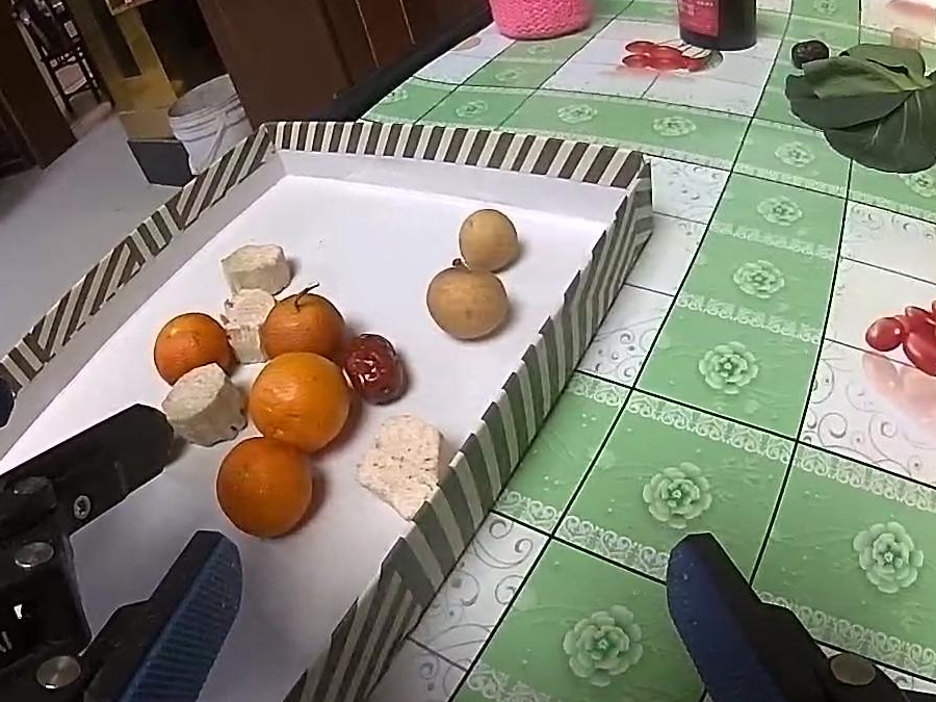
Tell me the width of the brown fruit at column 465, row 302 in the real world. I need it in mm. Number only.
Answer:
27
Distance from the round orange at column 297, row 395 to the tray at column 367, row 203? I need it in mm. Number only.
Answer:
151
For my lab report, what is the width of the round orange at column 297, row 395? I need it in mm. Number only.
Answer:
32
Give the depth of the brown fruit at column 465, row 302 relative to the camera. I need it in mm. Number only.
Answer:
218
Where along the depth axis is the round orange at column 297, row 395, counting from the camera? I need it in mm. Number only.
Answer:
196
